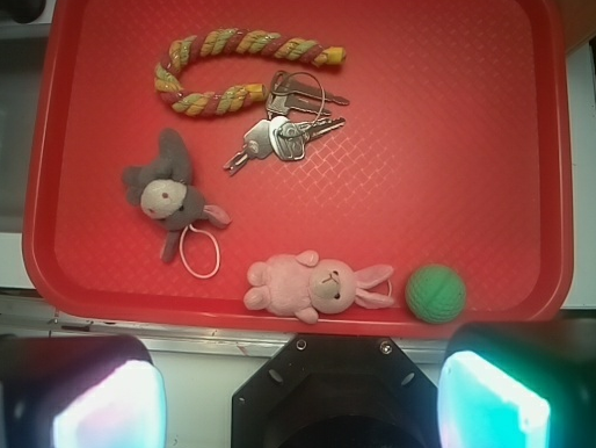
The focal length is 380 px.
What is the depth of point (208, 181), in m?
0.294
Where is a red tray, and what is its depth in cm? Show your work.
Pixel: (445, 165)
Edges: (36, 126), (568, 150)
Apparent size = √((568 - 36)² + (150 - 126)²) = 533 px
True size ≈ 41.6 cm
Depth = focal length · true size / apparent size = 380 · 41.6 / 533 = 29.7 cm
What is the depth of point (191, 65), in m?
0.302
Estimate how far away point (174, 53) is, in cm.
28.8
